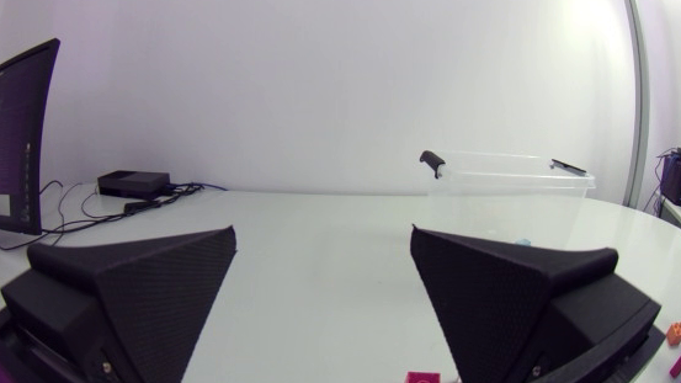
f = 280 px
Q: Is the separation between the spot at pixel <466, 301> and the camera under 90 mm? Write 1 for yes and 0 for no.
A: 1
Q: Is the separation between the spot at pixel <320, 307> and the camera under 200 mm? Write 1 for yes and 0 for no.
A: 0
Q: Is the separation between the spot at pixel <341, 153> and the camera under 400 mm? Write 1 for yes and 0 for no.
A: 0
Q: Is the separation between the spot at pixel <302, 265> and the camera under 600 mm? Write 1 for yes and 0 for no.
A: 1
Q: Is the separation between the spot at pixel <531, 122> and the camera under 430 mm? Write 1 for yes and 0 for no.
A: 0
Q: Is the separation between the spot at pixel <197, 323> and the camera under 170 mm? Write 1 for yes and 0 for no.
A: 1
